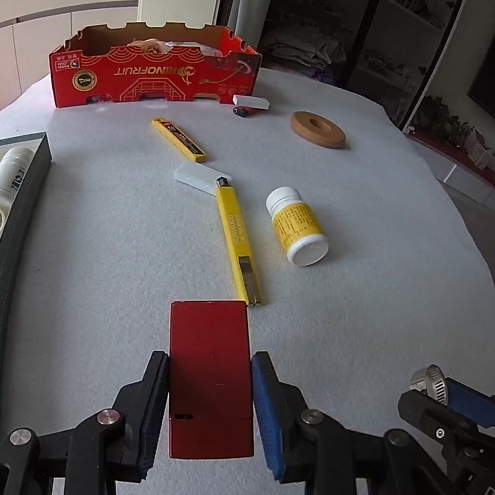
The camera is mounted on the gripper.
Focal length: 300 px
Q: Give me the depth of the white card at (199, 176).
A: It's roughly 25.8 centimeters from the lens.
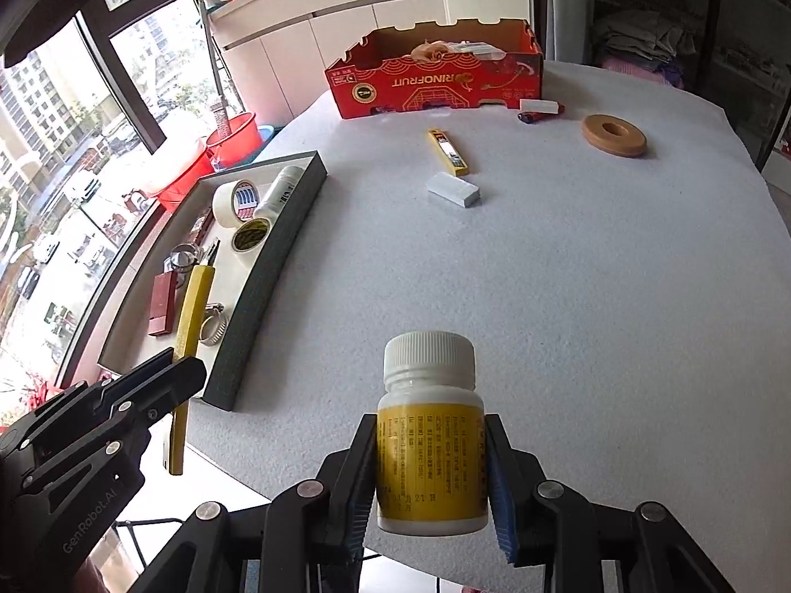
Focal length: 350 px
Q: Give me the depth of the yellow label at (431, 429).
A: It's roughly 9.3 centimeters from the lens.
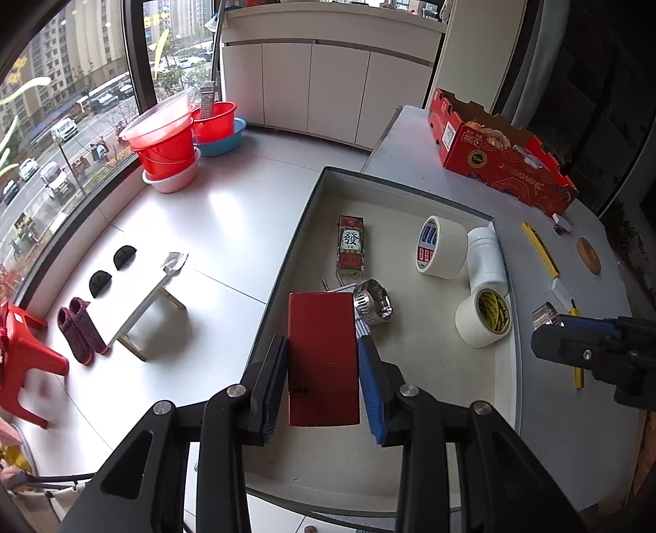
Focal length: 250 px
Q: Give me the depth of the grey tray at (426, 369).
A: It's roughly 17.8 centimeters from the lens.
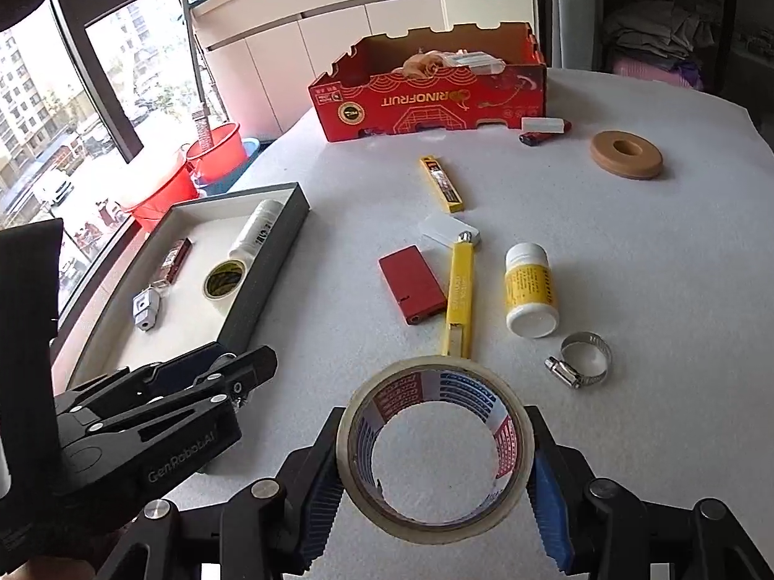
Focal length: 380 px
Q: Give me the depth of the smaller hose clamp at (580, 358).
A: It's roughly 24.4 centimeters from the lens.
